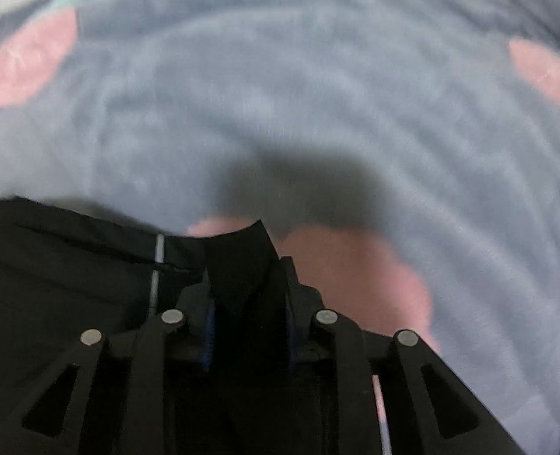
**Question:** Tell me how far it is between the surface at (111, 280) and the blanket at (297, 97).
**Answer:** 16.6 cm

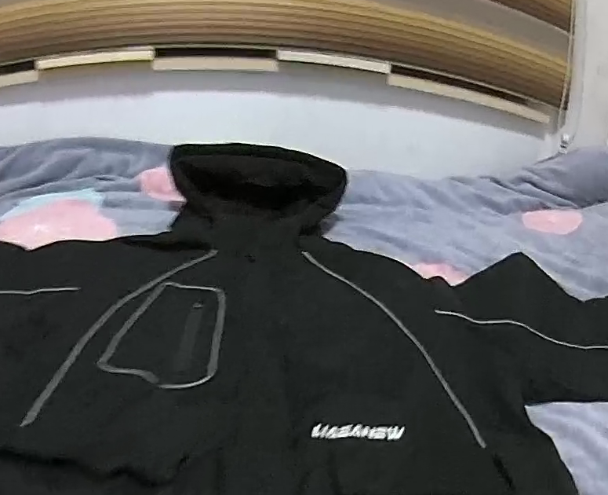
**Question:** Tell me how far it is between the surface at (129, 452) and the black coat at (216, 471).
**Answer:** 6.2 cm

